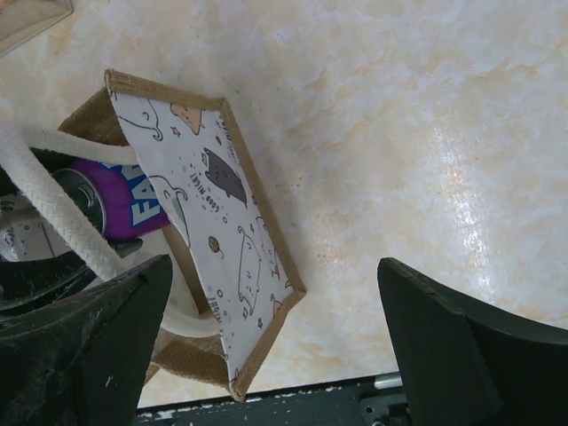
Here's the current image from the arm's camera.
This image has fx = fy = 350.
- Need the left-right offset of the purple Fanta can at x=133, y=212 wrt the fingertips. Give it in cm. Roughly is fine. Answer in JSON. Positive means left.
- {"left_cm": 10}
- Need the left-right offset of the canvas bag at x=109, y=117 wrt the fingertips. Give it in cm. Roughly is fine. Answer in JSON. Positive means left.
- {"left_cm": 11}
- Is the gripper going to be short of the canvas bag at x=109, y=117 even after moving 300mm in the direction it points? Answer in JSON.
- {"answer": false}
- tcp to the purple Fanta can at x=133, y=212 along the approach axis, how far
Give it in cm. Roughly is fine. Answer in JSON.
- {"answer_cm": 7}
